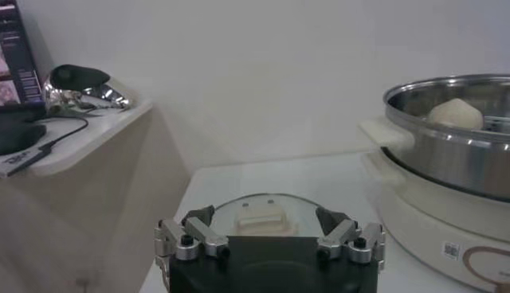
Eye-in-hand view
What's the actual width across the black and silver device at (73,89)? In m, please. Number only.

0.101

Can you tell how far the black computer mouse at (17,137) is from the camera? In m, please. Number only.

0.436

